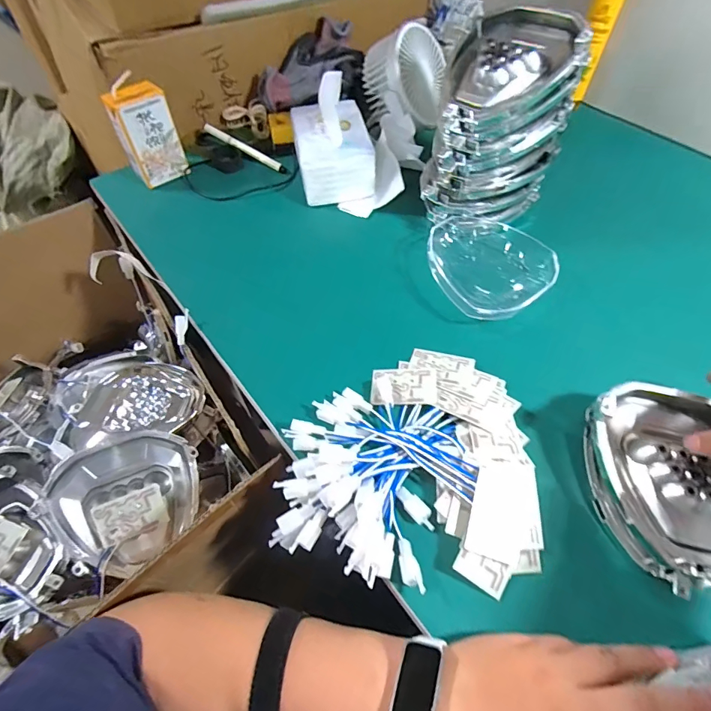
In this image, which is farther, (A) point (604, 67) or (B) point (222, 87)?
(A) point (604, 67)

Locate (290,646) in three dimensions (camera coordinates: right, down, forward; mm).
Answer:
(-43, 193, 276)

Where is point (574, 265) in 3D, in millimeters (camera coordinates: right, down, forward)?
(324, -132, 616)

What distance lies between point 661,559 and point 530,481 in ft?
0.31

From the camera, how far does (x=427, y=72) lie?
58.7 centimetres

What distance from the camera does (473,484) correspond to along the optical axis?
0.32m

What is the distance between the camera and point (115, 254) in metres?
0.53

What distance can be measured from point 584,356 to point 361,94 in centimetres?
50.9

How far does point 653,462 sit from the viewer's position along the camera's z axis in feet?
1.04

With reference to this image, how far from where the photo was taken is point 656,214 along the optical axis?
57.5 centimetres

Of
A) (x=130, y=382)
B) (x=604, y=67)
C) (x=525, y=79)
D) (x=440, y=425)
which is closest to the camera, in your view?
(x=440, y=425)

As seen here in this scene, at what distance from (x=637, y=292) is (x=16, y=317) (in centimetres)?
105.6

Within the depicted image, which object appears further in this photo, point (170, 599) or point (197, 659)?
point (170, 599)

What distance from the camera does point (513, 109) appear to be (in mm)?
410

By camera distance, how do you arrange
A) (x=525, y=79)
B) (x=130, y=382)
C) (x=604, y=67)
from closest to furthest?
(x=525, y=79)
(x=130, y=382)
(x=604, y=67)

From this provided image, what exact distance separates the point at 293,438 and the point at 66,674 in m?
0.20

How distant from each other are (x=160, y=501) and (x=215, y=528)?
0.251 feet

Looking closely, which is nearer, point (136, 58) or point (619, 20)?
point (136, 58)

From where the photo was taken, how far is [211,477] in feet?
1.67

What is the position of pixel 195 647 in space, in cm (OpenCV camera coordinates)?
(-10.9, 19.8, 28.3)

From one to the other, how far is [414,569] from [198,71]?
0.69 meters

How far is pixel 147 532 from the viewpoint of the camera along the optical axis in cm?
41.4

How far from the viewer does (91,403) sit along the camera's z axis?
0.48 meters
